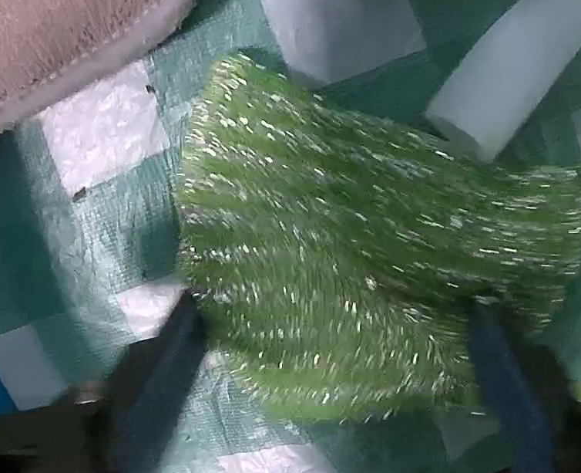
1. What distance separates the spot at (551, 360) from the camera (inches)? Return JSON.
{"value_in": 3.2}
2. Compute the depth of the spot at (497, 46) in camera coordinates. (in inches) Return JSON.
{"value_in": 3.6}
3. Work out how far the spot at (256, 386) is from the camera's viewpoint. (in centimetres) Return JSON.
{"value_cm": 12.0}
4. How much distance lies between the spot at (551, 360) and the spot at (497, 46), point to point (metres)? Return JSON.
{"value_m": 0.068}
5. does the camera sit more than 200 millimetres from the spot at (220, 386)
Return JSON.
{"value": false}
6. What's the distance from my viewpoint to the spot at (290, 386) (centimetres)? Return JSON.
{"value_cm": 11.7}
